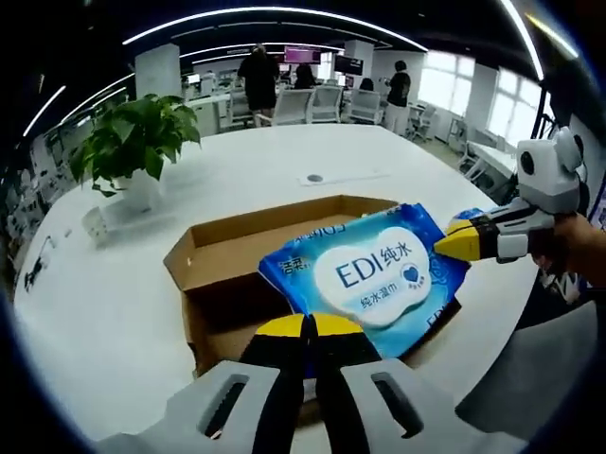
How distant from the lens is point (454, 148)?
3554 mm

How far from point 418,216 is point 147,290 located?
420 millimetres

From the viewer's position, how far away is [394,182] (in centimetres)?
55.8

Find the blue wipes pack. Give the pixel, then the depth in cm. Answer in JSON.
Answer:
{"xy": [374, 274], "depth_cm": 13.6}

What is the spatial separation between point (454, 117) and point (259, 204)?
5.312 meters

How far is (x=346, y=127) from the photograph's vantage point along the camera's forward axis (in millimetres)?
992

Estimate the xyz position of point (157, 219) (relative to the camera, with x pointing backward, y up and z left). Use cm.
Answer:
(-38.4, 1.2, 37.1)

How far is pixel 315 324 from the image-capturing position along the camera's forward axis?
0.095m

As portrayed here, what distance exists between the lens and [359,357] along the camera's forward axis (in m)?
0.064

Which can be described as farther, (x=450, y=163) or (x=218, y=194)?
(x=450, y=163)

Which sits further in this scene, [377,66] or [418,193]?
[377,66]

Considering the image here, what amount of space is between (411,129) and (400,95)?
128.6cm

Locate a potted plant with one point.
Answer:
[133, 141]

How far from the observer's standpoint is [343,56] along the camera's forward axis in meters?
2.684

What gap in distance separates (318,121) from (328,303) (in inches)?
108.22

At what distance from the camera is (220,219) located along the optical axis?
32.1 centimetres

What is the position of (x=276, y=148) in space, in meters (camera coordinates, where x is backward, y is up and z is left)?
(-0.691, 0.278, 0.124)

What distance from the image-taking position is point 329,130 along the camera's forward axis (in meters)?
0.904

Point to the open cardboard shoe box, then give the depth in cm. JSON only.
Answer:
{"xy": [228, 274], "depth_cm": 20.8}

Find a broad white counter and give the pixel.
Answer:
(114, 312)
